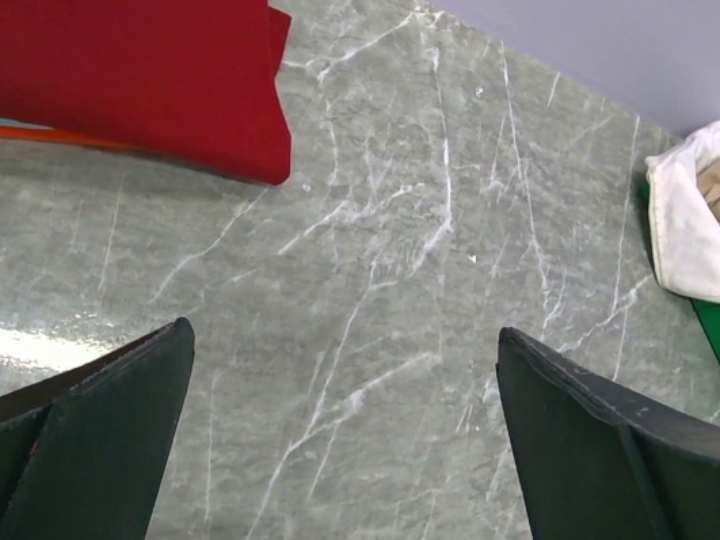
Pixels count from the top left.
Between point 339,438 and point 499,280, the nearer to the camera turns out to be point 339,438.
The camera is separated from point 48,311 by 34.0 cm.
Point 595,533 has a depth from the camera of 8.5 cm.
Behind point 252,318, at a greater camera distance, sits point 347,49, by 11.4 cm.
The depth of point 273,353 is 40.0 cm.
